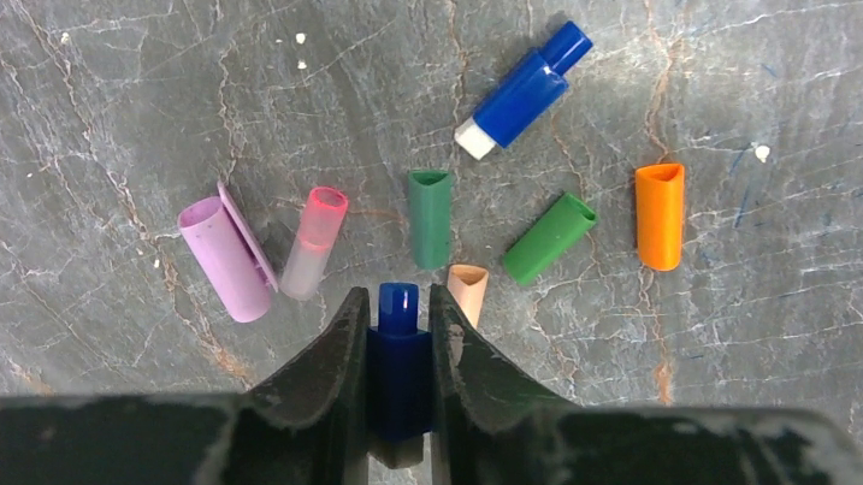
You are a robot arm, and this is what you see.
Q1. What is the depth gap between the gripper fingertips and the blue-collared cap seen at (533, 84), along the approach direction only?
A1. 3.0 centimeters

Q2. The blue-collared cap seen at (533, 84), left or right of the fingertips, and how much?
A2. right 3.3 centimeters

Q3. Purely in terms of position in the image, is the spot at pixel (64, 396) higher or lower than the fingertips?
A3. lower

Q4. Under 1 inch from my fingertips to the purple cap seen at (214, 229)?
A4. nope

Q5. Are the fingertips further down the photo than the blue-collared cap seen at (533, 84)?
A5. yep

